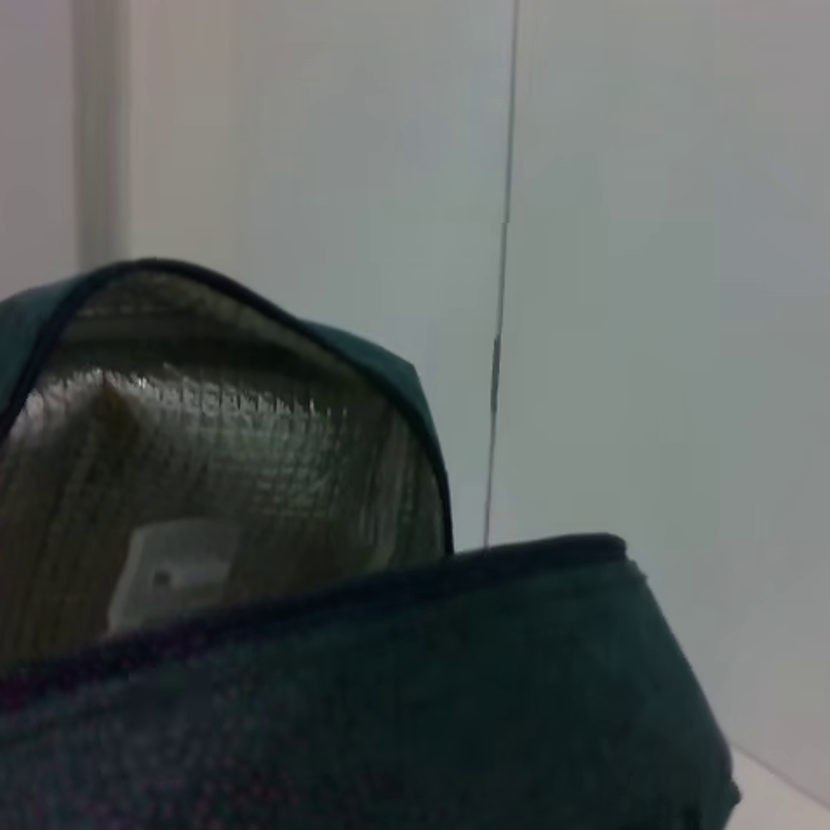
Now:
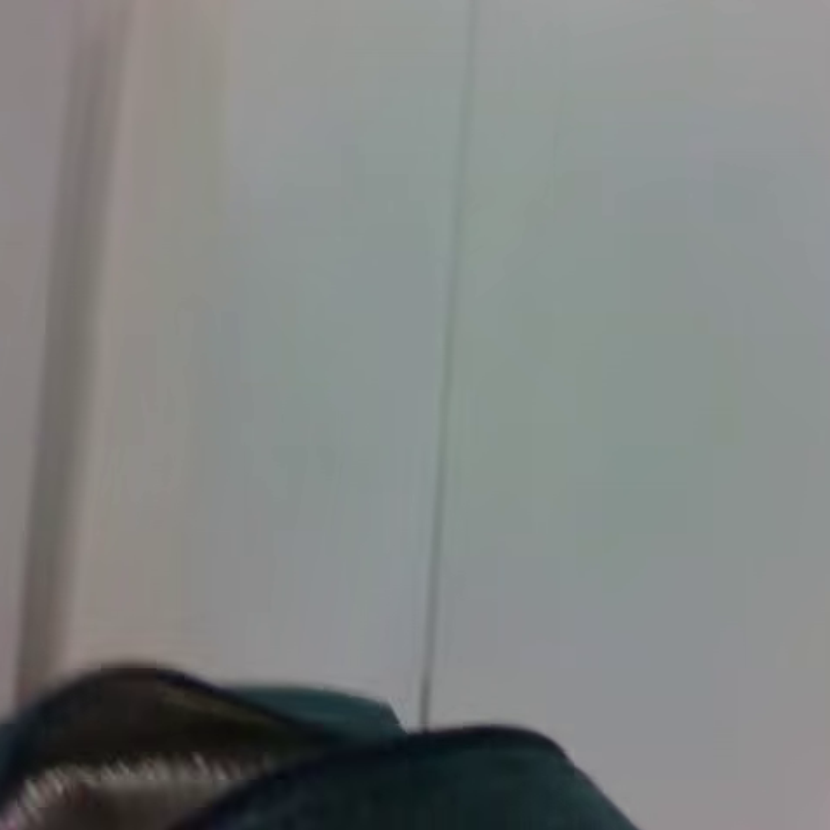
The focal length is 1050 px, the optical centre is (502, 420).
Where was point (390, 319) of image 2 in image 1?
out of view
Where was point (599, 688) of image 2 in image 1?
[703, 331]
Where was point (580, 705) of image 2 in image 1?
[677, 353]
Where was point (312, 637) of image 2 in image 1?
[360, 292]
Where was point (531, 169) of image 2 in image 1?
out of view
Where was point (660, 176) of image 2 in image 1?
out of view
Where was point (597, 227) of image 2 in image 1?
out of view
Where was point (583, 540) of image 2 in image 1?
[692, 141]
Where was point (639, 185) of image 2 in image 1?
out of view
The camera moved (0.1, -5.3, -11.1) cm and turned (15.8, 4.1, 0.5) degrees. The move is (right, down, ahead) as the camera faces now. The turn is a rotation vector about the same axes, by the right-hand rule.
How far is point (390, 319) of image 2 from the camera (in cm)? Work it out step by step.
Same point in image 1: out of view, so can't triangulate
Estimated depth ≈ 70.2 cm
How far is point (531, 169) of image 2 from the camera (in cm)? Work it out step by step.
Same point in image 1: out of view, so can't triangulate
Estimated depth ≈ 59.0 cm
